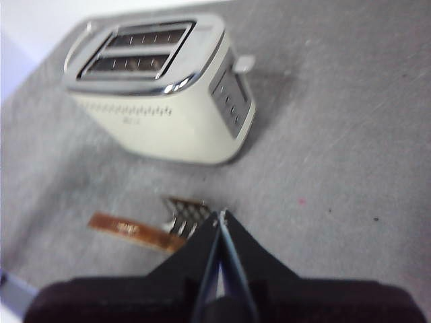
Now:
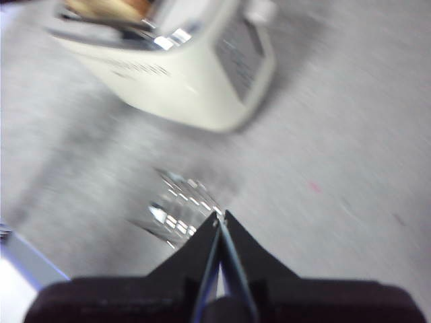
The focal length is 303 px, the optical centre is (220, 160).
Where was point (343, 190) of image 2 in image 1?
[327, 203]
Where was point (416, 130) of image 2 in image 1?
[379, 149]
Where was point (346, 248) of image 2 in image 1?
[337, 251]
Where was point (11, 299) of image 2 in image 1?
out of view
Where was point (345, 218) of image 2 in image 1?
[332, 225]
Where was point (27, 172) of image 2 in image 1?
[26, 221]
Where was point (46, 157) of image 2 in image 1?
[46, 204]
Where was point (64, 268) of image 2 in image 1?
hidden
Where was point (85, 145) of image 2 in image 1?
[86, 189]
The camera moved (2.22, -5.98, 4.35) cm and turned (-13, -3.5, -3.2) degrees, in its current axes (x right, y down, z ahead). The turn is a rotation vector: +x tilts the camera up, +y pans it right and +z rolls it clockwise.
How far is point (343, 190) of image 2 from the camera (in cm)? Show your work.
In image 1: (327, 203)
Lens distortion: small
Without the rotation = (327, 203) rotated by (13, 3.5, 3.2) degrees = (347, 141)
Disparity in y = 141 - 190 = -49 px
Pixels from centre = 141 - 160 = -19 px
Depth = (focal length * move down - pixels from centre * move ahead) / disparity = (303 * (-5.98) - (-19) * 4.35) / (-49) = (-1811.94 - (-82.65)) / (-49) = -1729.29 / (-49) = 35.3 cm
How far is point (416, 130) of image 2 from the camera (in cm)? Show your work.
In image 1: (379, 149)
Lens distortion: small
Without the rotation = (379, 149) rotated by (13, 3.5, 3.2) degrees = (412, 87)
Disparity in y = 87 - 130 = -43 px
Pixels from centre = 87 - 160 = -73 px
Depth = (focal length * move down - pixels from centre * move ahead) / disparity = (303 * (-5.98) - (-73) * 4.35) / (-43) = (-1811.94 - (-317.55)) / (-43) = -1494.39 / (-43) = 34.8 cm
